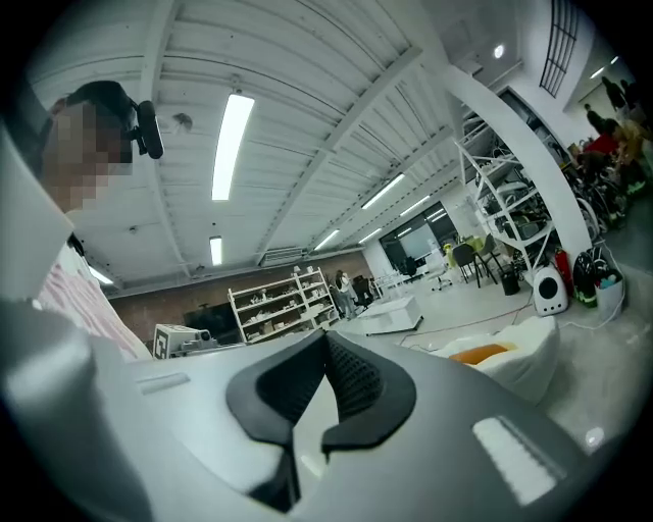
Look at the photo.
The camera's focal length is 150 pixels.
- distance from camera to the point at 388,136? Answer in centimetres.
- 211.7 centimetres
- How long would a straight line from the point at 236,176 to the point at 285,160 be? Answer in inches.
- 28.5 inches
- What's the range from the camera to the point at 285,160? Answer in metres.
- 1.946 metres
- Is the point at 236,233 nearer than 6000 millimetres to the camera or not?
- yes
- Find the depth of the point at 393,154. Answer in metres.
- 2.604 metres
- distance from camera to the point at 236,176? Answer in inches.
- 71.9 inches
